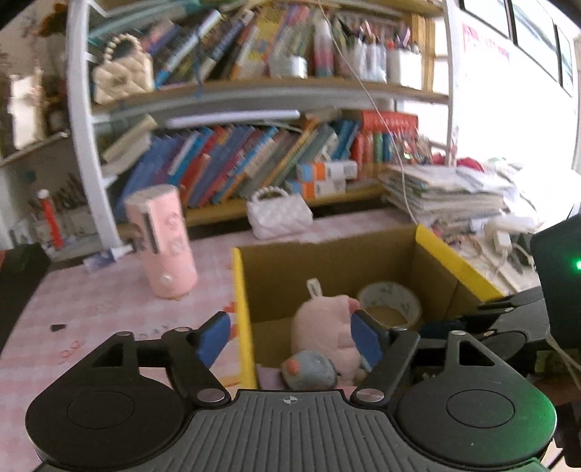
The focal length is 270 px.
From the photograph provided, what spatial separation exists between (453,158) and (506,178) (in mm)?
545

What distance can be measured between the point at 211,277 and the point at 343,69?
542 mm

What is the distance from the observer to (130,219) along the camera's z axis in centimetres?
34.2

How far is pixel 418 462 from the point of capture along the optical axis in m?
0.036

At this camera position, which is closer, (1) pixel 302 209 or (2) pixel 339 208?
(1) pixel 302 209

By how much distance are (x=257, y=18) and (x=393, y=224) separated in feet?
1.935

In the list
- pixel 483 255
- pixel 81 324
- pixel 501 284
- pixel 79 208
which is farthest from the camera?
pixel 79 208

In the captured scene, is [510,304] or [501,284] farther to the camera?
[501,284]

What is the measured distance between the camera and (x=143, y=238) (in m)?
0.345

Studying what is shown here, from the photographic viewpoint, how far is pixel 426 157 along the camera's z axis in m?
0.724

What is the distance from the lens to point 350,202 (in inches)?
27.61

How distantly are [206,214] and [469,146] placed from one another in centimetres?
127.8

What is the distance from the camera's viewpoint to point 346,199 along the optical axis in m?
0.674

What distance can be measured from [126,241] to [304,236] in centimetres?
40.8

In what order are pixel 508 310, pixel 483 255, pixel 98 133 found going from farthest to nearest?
pixel 98 133 → pixel 483 255 → pixel 508 310

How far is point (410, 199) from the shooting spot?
0.541 metres

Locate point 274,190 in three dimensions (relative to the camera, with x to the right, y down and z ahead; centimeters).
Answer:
(-4.1, -14.3, 63.7)

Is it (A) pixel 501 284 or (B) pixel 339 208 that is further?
(B) pixel 339 208

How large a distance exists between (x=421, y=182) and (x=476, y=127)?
0.996 metres

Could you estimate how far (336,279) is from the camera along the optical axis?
0.334 m

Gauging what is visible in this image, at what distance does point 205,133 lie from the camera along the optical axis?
0.556m

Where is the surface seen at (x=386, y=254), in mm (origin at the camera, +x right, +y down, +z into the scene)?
(121, 5, 334)

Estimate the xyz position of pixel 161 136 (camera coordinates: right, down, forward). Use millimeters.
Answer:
(-305, -265, 539)
